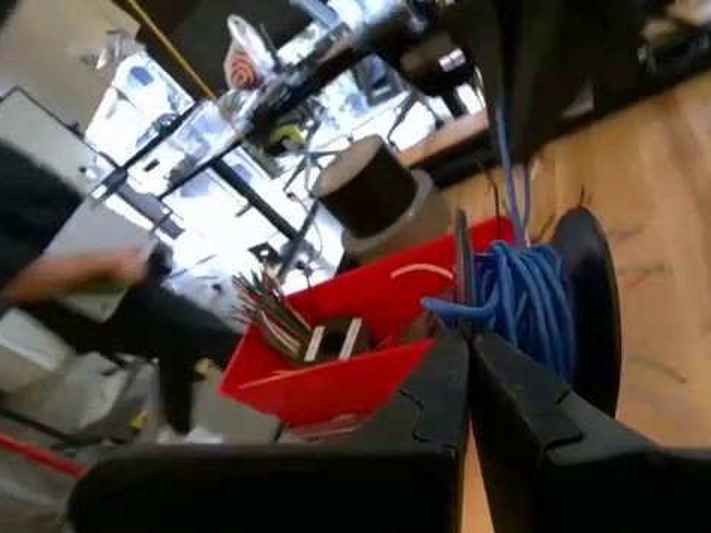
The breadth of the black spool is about 9.2 cm.
